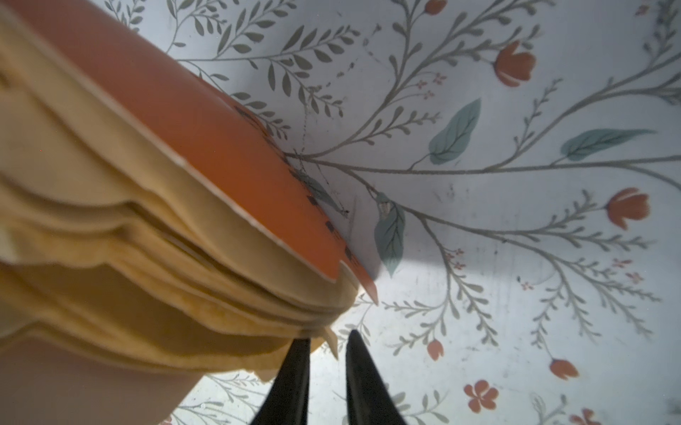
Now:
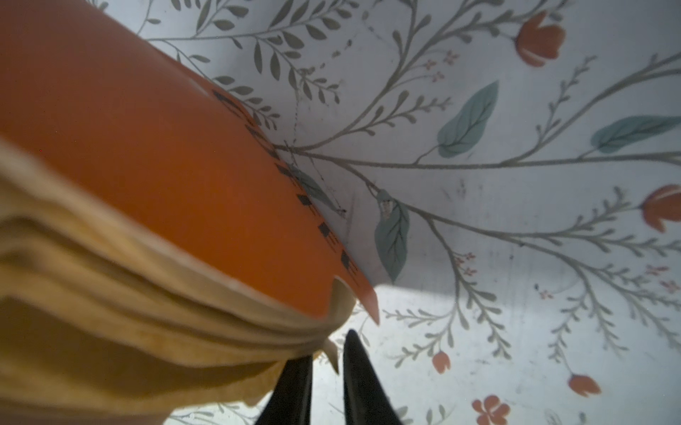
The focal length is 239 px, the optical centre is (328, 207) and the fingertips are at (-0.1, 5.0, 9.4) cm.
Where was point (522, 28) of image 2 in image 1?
[499, 54]
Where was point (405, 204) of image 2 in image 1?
[401, 205]
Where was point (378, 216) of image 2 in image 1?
[378, 216]
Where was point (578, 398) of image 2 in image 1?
[559, 381]
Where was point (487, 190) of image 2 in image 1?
[473, 192]
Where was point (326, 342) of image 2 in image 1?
[329, 329]
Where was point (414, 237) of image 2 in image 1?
[409, 234]
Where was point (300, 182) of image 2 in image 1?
[308, 186]
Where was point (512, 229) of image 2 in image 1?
[495, 227]
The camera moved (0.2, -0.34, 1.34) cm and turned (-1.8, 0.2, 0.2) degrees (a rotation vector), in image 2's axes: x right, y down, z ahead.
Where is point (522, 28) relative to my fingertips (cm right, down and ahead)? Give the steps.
Match in image 1: (499, 54)
Lens distortion: small
With the camera's turn undone = (499, 54) rotated by (1.8, -0.2, -0.2) degrees = (501, 43)
Shift in x = 501 - 522 = -21 px
Pixels from centre = 501 - 328 = 173 px
Depth = (focal length * move right - pixels from centre * move ahead) / shift = (239 * 0.2 - 173 * 1.34) / (-21) = (47.8 - 231.82) / (-21) = -184.02 / (-21) = 8.8 cm
Right of the camera: about 7.1 cm
Down from the camera: about -6.2 cm
Offset = (right, down, depth) - fingertips = (7.1, -6.2, 8.8) - (-0.1, 5.0, 9.4) = (7.2, -11.2, -0.6) cm
Would the fingertips close on that exact spot? no
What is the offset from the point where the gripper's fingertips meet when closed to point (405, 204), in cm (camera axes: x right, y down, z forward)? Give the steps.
Match in image 1: (401, 205)
Lens distortion: small
With the camera's turn undone = (401, 205) rotated by (1.8, -0.2, -0.2) degrees = (400, 197)
Shift in y = 197 - 204 = -7 px, too small to triangulate
Estimated depth: about 10.7 cm
Right of the camera = (x - centre x) * depth / focal length = (405 - 328) * 10.7 / 239 = 3.4 cm
Down from the camera = (y - centre y) * depth / focal length = (204 - 207) * 10.7 / 239 = -0.1 cm
Offset = (right, down, depth) - fingertips = (3.4, -0.1, 10.7) - (-0.1, 5.0, 9.4) = (3.5, -5.1, 1.3) cm
Would the fingertips close on that exact spot? no
